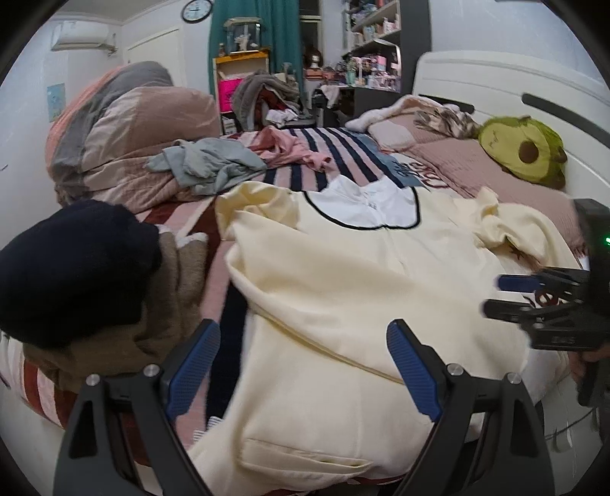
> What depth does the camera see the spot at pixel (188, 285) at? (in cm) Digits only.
25.6
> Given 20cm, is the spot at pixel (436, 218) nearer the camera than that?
no
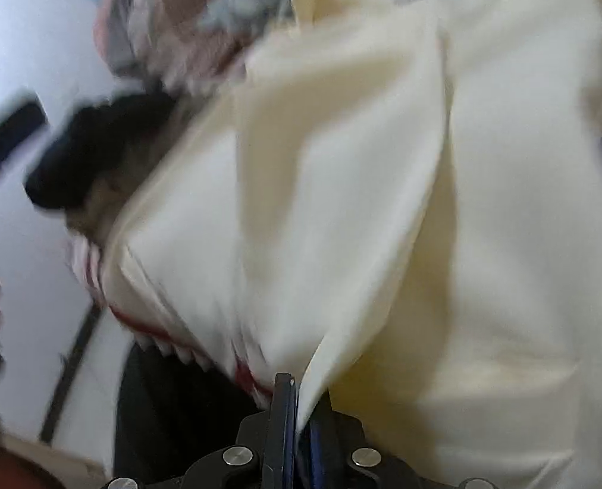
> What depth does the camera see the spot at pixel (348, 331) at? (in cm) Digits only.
10.7
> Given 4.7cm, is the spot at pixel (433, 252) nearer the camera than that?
no
